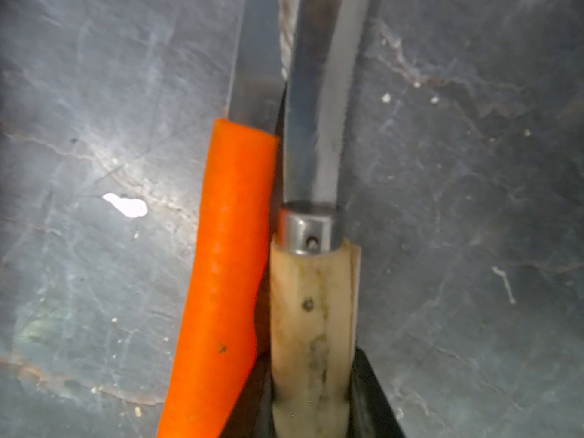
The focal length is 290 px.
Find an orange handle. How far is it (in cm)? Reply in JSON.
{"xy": [218, 344], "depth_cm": 7.4}
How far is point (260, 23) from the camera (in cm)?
6.9
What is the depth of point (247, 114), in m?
0.074
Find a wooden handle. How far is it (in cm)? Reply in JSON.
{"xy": [324, 390], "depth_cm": 7.1}
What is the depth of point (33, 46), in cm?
6.9
